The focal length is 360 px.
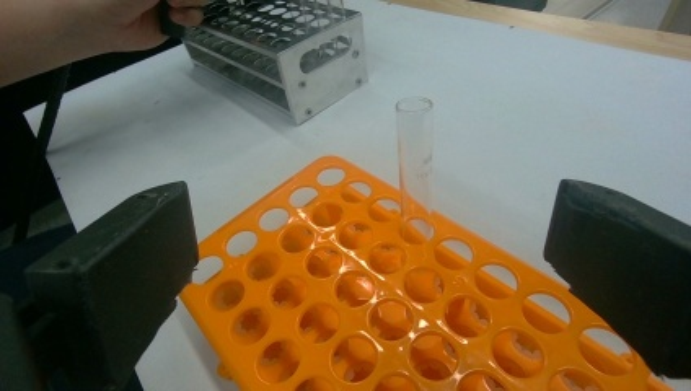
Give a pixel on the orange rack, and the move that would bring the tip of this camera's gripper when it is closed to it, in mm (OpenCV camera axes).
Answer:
[367, 285], offset (2, 36, 55)

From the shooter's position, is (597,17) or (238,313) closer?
(238,313)

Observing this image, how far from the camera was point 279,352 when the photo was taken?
0.506 feet

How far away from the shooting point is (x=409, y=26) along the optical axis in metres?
0.47

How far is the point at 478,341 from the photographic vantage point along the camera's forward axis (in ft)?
0.46

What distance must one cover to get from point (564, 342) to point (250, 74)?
1.192ft

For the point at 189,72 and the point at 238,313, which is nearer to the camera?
the point at 238,313

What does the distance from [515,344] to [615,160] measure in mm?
194

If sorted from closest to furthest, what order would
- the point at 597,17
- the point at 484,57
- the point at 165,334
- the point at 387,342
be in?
the point at 387,342
the point at 165,334
the point at 484,57
the point at 597,17

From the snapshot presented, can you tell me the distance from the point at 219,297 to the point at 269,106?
0.842 feet

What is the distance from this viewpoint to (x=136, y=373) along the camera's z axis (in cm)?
20.3

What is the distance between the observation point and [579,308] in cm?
14.3

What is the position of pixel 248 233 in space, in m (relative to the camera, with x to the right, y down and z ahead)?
(-0.062, 0.025, 0.229)

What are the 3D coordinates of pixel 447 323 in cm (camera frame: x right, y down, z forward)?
(4.2, 5.3, 14.7)

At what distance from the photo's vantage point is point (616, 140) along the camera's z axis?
0.27 meters

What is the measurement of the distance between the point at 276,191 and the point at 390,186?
2.73 inches

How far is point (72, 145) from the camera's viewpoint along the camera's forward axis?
39.3cm

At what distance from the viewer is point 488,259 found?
0.537ft
